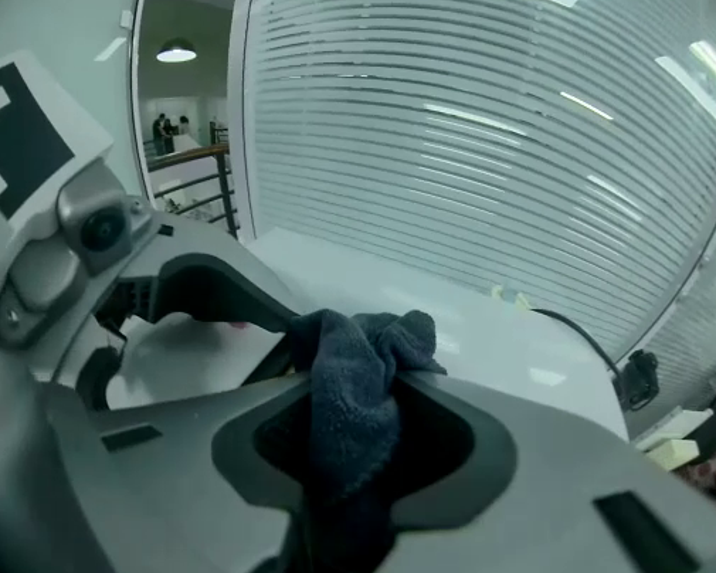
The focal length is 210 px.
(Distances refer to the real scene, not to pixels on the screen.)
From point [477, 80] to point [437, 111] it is 8.2cm.
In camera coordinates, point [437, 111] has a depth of 26.5cm.
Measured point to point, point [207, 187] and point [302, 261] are 197.4cm apart.
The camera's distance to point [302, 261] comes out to 23.2cm.
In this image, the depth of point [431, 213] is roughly 36.5cm.
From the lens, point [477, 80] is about 21.1cm away.
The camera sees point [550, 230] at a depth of 28.9cm.
